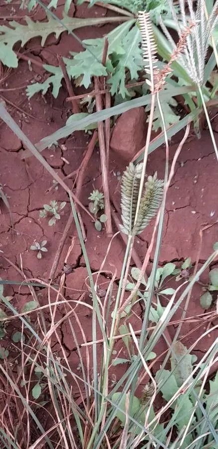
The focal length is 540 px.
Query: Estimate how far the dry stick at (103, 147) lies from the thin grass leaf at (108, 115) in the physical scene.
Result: Approx. 0.088 meters
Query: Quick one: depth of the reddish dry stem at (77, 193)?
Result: Approx. 0.519 meters
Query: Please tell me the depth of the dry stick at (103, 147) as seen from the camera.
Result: Approx. 0.513 meters
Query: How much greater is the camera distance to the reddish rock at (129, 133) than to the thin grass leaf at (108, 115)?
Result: Approx. 0.079 meters
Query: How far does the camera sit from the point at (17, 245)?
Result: Approx. 0.527 meters
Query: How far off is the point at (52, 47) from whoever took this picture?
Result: Approx. 0.554 meters
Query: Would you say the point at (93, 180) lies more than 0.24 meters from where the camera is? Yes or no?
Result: Yes
